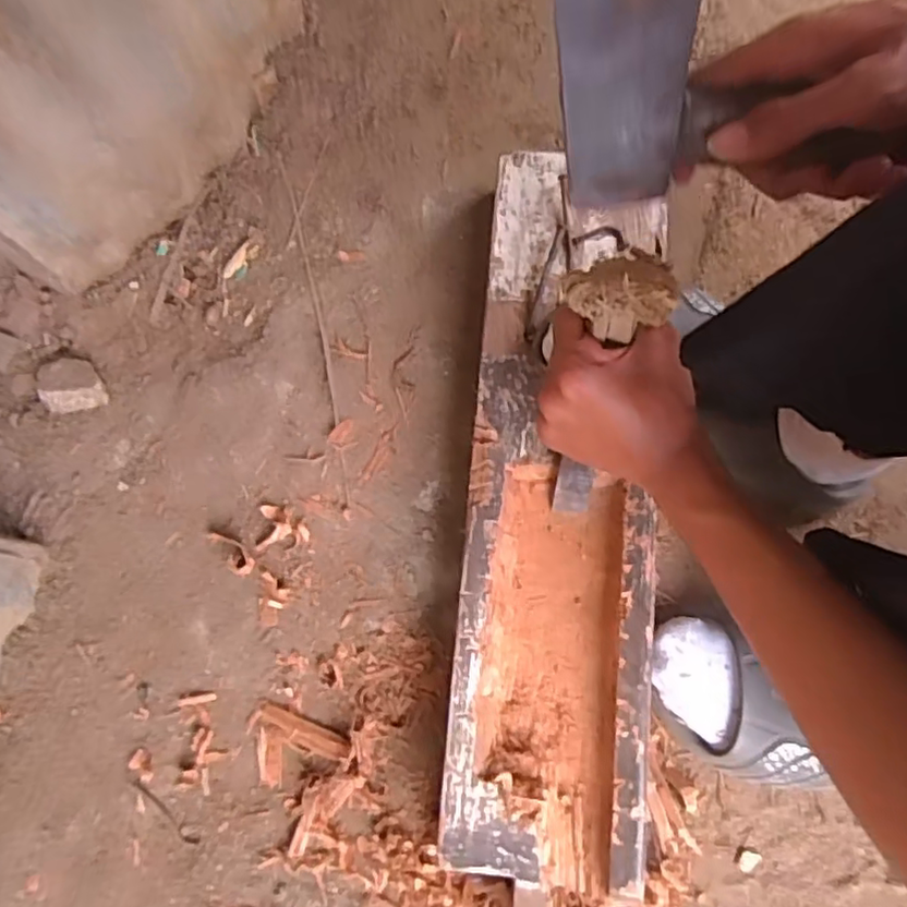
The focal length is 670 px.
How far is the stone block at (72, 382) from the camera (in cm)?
59.1
